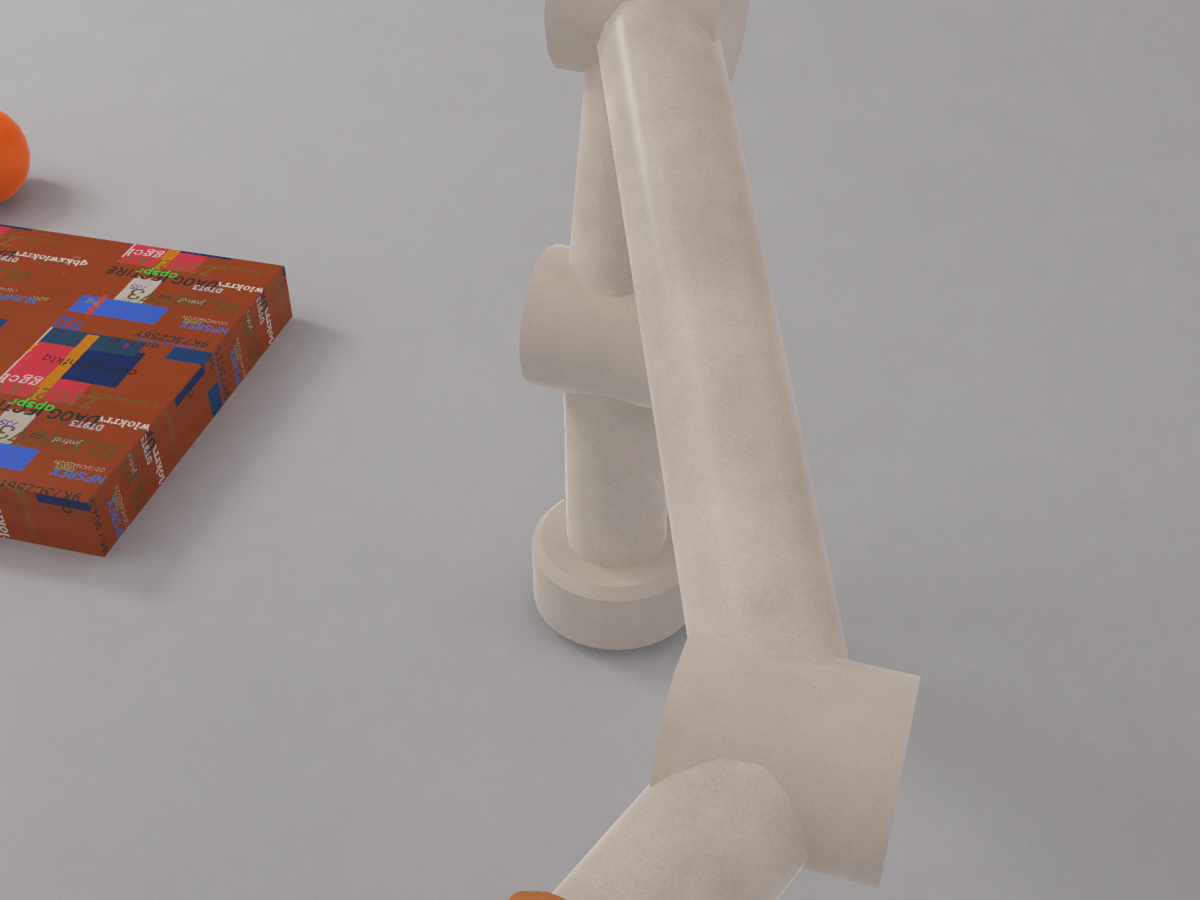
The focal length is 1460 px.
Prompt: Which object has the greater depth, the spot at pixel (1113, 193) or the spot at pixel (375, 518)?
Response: the spot at pixel (1113, 193)

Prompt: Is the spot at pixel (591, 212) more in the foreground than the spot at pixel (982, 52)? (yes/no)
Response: yes

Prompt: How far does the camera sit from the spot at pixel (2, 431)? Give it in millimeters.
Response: roughly 647mm

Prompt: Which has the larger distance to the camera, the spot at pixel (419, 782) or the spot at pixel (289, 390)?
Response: the spot at pixel (289, 390)

